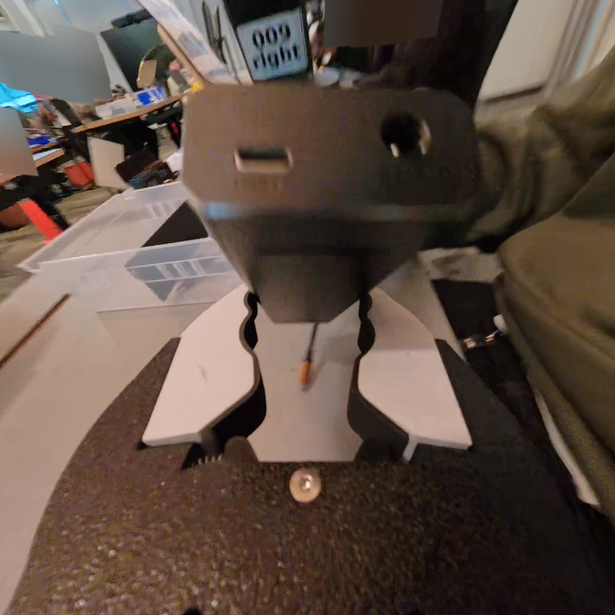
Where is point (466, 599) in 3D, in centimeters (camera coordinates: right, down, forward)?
(2.3, 4.2, 3.7)

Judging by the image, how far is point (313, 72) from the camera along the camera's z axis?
17.9 cm

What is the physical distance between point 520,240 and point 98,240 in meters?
0.576

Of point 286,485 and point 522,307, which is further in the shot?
point 522,307

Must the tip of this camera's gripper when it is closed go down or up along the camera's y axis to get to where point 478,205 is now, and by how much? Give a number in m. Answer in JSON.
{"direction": "up", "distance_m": 0.088}

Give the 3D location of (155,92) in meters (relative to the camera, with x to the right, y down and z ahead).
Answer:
(-1.679, -2.381, 2.856)

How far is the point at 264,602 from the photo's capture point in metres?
0.037

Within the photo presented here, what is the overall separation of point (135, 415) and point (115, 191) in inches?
189.25

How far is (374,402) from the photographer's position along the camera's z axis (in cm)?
6.9

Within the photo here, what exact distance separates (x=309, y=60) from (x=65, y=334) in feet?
1.528

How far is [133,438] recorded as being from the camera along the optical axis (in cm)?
6.0

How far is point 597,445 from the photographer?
0.528 ft

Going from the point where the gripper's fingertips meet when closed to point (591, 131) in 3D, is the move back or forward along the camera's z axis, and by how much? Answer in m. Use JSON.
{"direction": "forward", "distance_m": 0.063}

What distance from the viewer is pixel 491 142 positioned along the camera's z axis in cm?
23.9

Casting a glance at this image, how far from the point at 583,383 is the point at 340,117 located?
22.3 centimetres

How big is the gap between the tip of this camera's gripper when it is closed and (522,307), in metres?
0.190

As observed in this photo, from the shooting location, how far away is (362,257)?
65 mm

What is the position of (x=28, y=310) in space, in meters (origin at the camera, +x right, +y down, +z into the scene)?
(-0.495, 0.005, 0.457)

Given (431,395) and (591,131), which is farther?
(591,131)

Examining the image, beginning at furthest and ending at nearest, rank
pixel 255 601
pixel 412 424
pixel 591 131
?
pixel 591 131, pixel 412 424, pixel 255 601

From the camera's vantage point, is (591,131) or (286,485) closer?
(286,485)

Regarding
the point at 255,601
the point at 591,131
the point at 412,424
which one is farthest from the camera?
the point at 591,131

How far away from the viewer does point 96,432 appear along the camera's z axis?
0.061 m

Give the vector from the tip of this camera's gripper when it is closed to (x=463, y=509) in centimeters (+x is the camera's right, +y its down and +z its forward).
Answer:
(2.8, 4.6, -9.7)

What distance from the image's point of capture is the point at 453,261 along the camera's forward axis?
131.7cm

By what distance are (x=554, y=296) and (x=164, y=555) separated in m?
0.276

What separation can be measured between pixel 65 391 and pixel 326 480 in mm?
391
